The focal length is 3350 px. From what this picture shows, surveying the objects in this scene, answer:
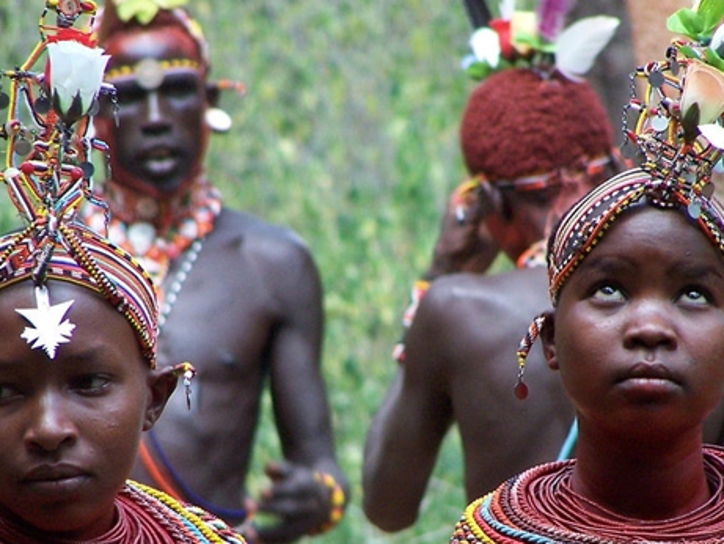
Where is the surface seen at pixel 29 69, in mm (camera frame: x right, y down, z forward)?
(-590, -358, 5941)

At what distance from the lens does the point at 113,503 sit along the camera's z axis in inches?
235

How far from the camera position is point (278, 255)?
1035cm

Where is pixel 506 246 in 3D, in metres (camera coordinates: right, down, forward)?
(0.38, -0.07, 8.91)

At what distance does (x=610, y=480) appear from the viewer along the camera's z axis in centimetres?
618

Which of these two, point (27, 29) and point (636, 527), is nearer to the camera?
point (636, 527)

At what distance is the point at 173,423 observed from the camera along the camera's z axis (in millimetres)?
9825

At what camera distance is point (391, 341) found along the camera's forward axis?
677 inches

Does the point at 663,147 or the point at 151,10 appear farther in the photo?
the point at 151,10

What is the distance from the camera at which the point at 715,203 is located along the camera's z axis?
6119 millimetres

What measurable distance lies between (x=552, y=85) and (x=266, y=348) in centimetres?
188

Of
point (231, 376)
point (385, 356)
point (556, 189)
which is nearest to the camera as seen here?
point (556, 189)

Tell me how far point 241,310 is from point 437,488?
6508mm

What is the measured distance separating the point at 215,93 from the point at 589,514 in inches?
194

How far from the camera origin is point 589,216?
6016 millimetres

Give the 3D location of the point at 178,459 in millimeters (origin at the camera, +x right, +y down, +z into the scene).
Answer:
(-536, 547, 9770)

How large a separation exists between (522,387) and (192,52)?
4192 mm

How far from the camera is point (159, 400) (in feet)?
20.3

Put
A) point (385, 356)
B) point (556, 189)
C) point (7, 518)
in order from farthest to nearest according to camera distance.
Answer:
point (385, 356) → point (556, 189) → point (7, 518)

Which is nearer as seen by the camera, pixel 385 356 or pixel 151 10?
pixel 151 10

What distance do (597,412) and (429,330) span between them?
2.54m

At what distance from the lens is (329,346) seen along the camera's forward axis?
56.0ft

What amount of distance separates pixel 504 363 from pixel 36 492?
8.95ft
